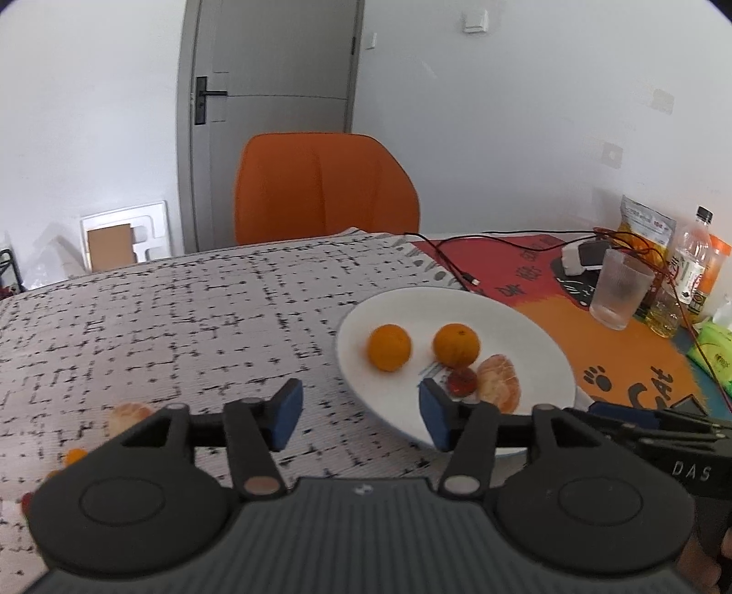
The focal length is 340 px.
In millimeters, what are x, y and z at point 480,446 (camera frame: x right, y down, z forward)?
(28, 34, 73)

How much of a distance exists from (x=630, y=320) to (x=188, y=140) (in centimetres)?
171.2

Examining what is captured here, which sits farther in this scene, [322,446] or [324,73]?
[324,73]

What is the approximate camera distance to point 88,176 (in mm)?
1117

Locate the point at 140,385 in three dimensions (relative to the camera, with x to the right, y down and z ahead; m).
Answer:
(-0.188, 0.068, 0.236)

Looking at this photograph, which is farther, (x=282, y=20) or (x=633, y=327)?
(x=282, y=20)

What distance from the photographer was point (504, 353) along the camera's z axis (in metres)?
0.313

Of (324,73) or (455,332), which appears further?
(324,73)

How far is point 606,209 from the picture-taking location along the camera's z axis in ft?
2.115

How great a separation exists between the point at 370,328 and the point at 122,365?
23.5cm

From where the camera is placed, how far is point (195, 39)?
3.391ft

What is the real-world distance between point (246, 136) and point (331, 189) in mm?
945

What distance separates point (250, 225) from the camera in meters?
0.641

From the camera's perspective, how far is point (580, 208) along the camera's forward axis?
0.710 metres

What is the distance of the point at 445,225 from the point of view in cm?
120.4

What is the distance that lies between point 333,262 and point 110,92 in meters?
1.504

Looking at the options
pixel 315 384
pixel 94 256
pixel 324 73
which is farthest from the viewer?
pixel 324 73

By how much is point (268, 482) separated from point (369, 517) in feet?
0.073

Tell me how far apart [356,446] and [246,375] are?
0.111m

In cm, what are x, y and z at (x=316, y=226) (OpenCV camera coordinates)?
(-11.2, -19.0, 79.9)

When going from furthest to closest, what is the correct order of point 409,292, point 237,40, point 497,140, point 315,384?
point 237,40 → point 497,140 → point 409,292 → point 315,384

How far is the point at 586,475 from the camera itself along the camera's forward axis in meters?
0.053

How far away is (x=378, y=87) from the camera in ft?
4.465
